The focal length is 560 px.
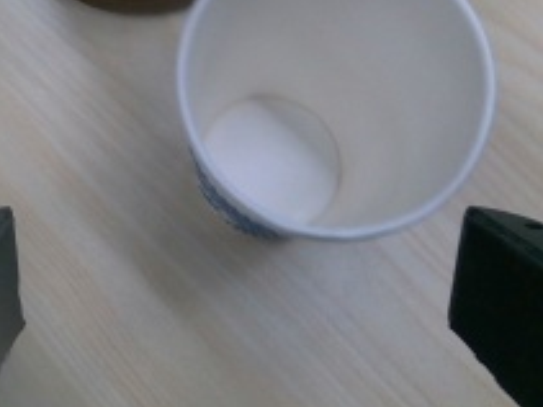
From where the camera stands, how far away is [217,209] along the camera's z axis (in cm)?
21.1

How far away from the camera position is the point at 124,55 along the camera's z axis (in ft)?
0.722

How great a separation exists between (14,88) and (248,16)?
0.344ft

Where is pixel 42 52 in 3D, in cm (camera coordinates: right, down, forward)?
(-9.2, -6.1, 21.4)

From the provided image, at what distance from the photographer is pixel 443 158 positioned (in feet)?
0.506

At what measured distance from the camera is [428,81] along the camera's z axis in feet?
0.540

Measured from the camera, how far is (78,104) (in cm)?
21.3

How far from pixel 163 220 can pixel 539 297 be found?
151mm

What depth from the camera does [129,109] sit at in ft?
0.711

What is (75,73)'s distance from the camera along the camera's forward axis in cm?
21.5

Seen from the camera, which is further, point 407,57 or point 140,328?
point 140,328

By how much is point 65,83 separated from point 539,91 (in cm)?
19.6

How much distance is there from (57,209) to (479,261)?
6.25 inches

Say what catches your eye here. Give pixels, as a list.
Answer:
- cup (335, 88)

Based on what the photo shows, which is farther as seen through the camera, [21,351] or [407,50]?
[21,351]

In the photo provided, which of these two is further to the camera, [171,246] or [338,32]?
[171,246]

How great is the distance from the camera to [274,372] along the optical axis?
0.211m

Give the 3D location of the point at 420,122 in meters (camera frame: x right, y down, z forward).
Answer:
(0.042, -0.024, 0.170)
